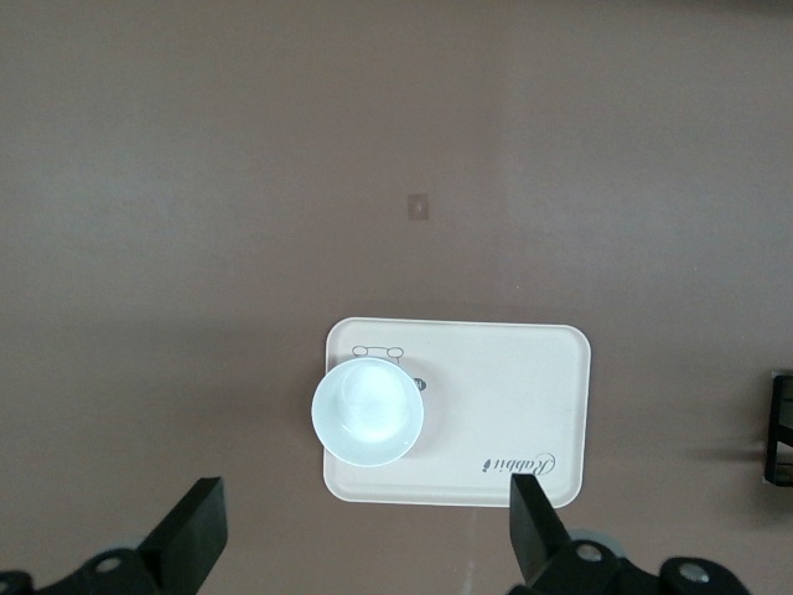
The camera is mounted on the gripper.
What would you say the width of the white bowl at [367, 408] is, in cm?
12.0 centimeters.

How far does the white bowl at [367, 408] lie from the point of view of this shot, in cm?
55.2 centimeters.

